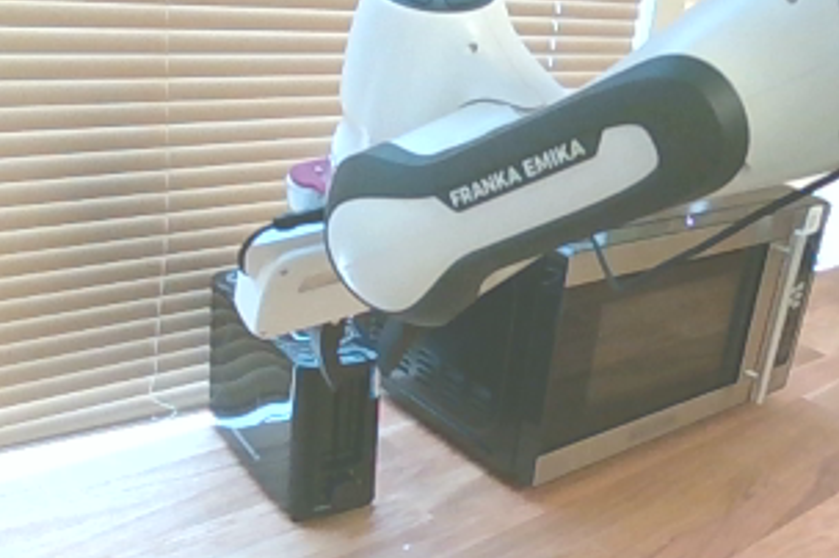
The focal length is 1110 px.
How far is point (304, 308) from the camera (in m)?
0.74
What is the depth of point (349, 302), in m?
0.76
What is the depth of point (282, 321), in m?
0.74
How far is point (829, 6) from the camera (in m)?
0.43
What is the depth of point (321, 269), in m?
0.72
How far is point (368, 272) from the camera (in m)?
0.57
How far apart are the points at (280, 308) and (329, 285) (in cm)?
3.6
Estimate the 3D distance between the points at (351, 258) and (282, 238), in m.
0.15
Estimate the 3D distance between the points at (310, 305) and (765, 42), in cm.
39.9
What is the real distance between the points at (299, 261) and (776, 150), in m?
0.35
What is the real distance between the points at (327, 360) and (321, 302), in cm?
7.8
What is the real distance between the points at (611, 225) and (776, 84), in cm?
9.5
